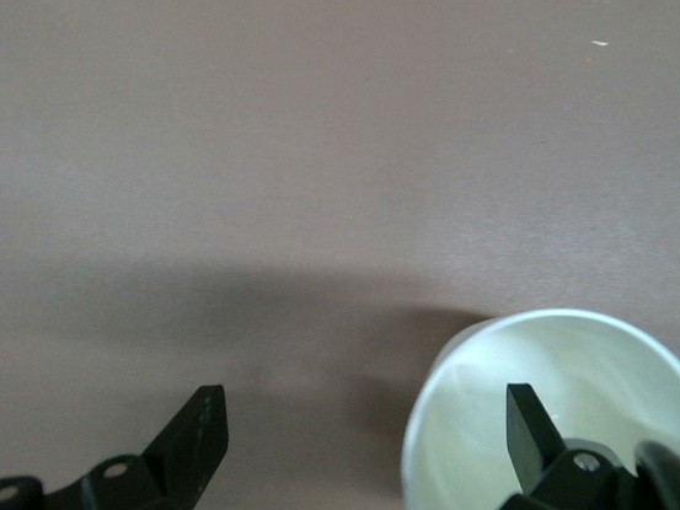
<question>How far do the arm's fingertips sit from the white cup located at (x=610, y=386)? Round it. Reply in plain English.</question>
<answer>Measured from the fingertips, the white cup located at (x=610, y=386) is 0.09 metres away.</answer>
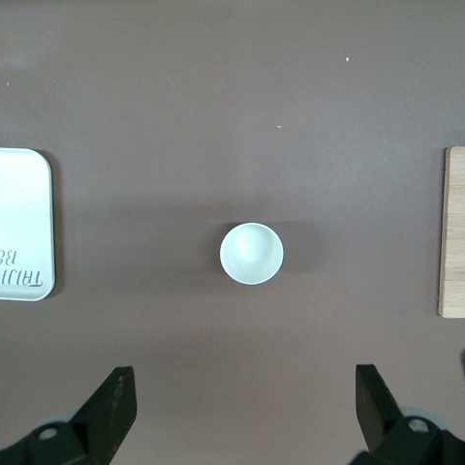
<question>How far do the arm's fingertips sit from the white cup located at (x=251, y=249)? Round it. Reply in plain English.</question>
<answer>Measured from the fingertips, the white cup located at (x=251, y=249) is 0.37 metres away.</answer>
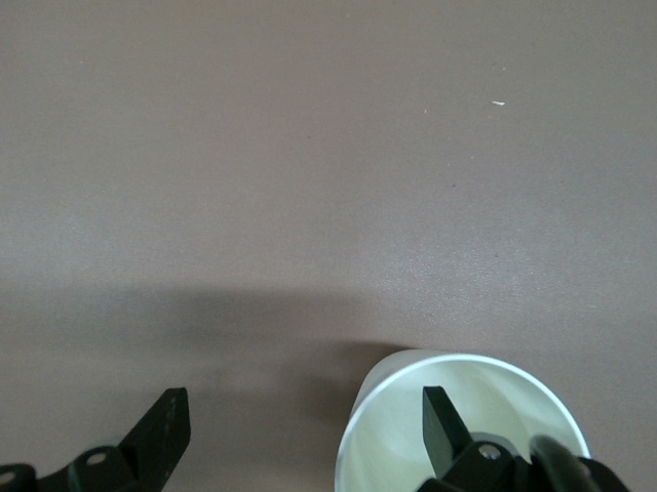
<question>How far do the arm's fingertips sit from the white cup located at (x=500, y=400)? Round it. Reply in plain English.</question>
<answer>Measured from the fingertips, the white cup located at (x=500, y=400) is 0.09 metres away.</answer>
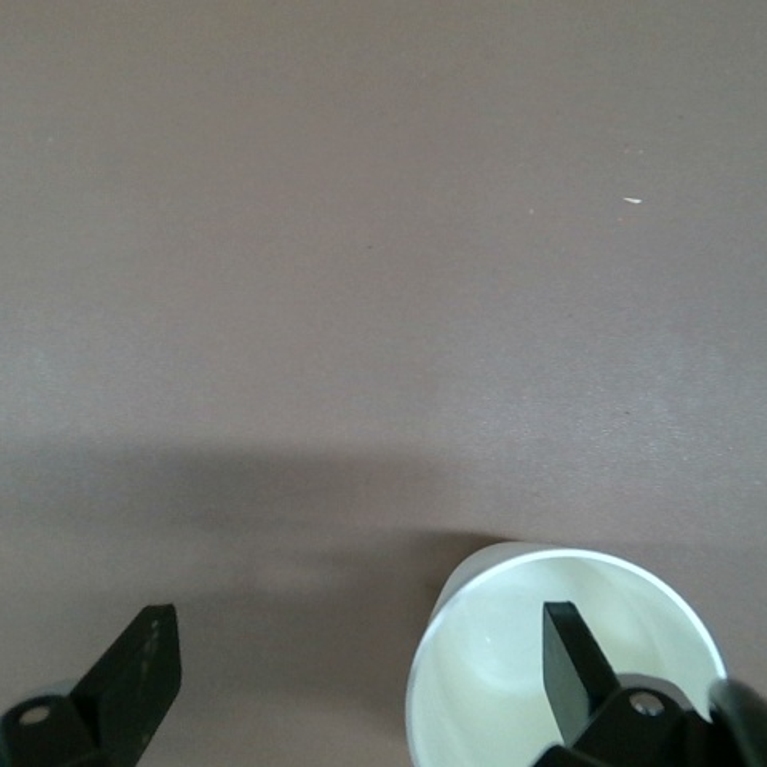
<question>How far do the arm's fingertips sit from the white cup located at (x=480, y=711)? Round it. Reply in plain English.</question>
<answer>Measured from the fingertips, the white cup located at (x=480, y=711) is 0.07 metres away.</answer>
